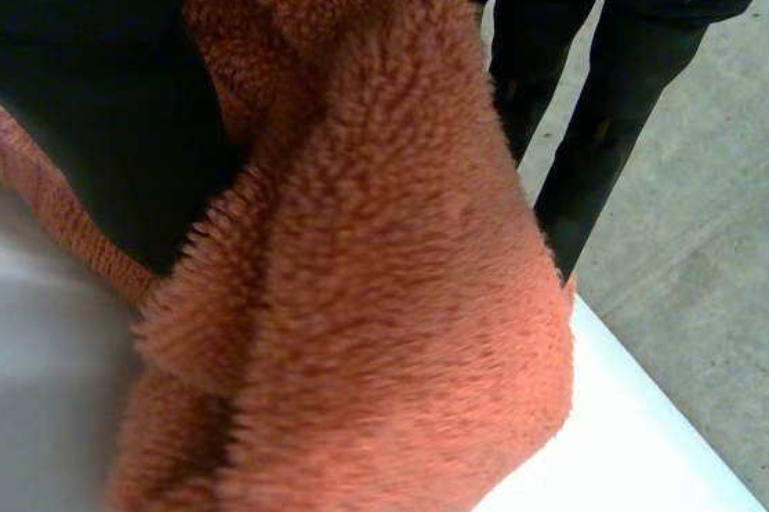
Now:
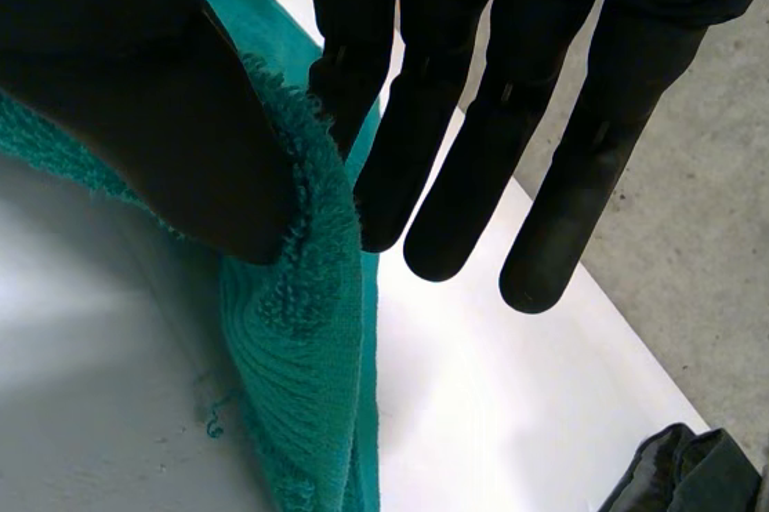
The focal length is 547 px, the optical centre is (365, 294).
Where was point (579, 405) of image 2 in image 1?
out of view
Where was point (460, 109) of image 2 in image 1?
[600, 319]
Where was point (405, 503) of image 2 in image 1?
out of view
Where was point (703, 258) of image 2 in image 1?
out of view
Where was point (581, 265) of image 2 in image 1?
out of view
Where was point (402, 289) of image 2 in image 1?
out of view
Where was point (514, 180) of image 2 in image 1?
[672, 404]
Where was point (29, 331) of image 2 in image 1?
out of view
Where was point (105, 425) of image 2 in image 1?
out of view
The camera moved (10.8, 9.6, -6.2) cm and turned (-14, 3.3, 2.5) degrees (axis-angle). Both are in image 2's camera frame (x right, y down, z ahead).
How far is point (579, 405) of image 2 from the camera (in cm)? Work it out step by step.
Match in image 1: out of view, so can't triangulate
Depth ≈ 36.0 cm
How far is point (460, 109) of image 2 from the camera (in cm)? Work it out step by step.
Match in image 1: (600, 319)
Lens distortion: small
Without the rotation = (600, 319) rotated by (14, -3.3, -2.5) degrees = (566, 175)
Parallax in x = 566 − 460 = 106 px
Pixels from centre = 566 − 365 = 201 px
Depth = (focal length × move right − pixels from centre × move ahead) ÷ parallax = (547 × 10.8 − 201 × (-6.2)) ÷ 106 = (5907.6 − (-1246.2)) ÷ 106 = 7153.8 ÷ 106 = 67.5 cm
